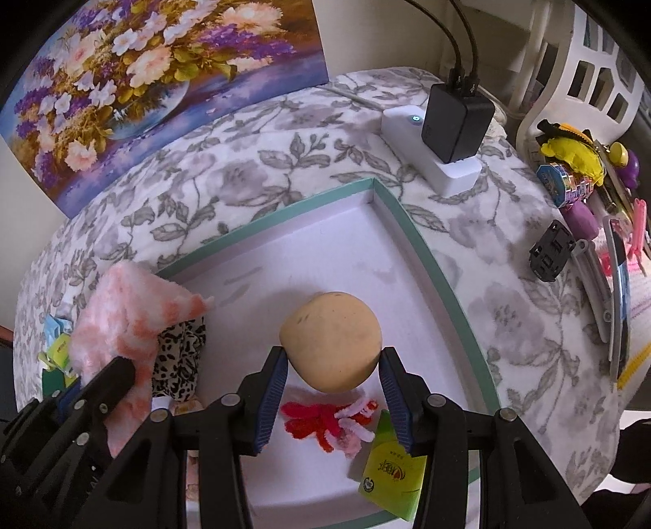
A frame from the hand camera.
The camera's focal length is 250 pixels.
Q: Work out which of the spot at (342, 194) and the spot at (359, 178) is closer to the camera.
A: The spot at (342, 194)
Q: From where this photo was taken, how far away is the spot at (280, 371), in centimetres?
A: Roughly 10.6 cm
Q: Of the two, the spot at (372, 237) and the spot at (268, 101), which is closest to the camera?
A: The spot at (372, 237)
